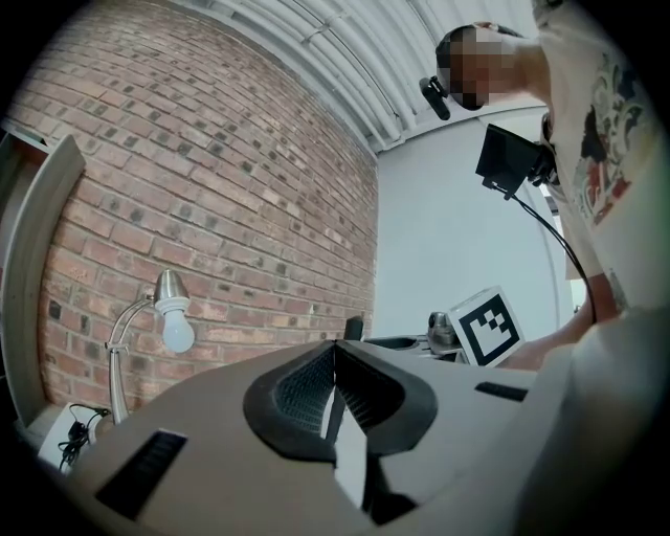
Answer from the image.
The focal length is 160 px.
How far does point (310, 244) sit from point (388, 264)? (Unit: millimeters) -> Somewhere around 622 mm.
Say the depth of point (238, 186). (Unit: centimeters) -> I'd say 43.4 cm.
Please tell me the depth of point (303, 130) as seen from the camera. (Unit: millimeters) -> Its depth is about 666 mm.
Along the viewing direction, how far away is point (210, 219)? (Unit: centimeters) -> Close to 37.2 cm.
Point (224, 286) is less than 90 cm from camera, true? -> yes
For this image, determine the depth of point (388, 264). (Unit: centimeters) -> Maybe 105.5 cm.
